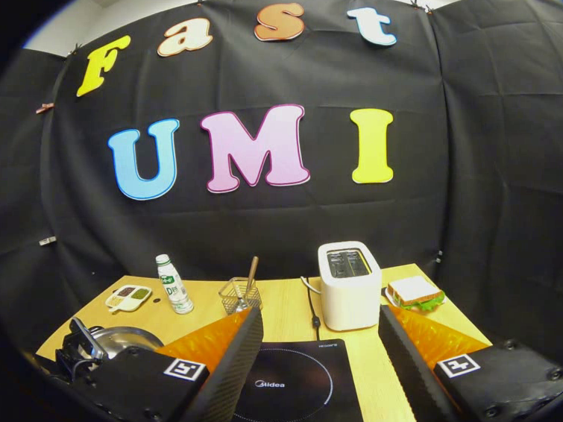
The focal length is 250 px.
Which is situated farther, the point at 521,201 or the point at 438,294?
the point at 521,201

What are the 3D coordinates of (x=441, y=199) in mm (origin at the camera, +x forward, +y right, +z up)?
(919, 727, 57)

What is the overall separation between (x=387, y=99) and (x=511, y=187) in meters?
0.67

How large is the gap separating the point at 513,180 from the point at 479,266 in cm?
44.1

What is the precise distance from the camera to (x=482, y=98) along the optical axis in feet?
2.06

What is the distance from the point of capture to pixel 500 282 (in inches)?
24.12

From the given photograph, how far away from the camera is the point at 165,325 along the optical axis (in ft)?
1.83

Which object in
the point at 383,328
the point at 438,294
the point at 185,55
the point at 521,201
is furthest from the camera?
the point at 185,55

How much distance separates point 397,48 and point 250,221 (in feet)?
3.75

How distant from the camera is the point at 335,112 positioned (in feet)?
2.77

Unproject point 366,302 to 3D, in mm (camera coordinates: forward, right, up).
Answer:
(451, 174, -223)

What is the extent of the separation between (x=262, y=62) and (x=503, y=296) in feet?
4.87

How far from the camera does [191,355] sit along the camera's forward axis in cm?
8.5

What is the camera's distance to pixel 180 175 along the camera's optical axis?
860 mm

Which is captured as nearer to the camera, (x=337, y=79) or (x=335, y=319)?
(x=335, y=319)

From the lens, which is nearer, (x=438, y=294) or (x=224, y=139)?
(x=438, y=294)

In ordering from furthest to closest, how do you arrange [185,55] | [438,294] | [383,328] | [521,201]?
[185,55]
[521,201]
[438,294]
[383,328]

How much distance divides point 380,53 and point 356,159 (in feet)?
2.03

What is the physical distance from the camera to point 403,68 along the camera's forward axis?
813mm

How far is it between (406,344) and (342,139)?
0.89m

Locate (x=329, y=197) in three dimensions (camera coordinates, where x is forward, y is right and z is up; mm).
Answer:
(897, 181, 56)

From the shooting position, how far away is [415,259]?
0.96 m

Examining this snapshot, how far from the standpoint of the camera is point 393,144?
0.87 meters
